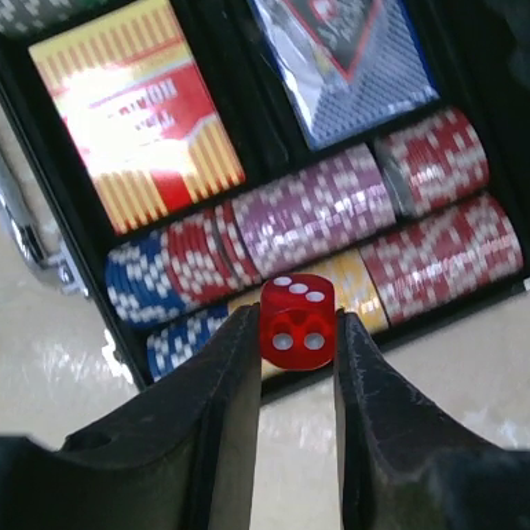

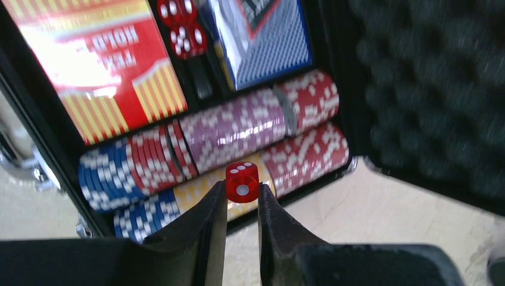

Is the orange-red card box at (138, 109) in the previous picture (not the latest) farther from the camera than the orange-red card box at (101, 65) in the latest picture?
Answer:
yes
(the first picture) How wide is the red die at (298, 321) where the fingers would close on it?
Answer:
1.6 cm
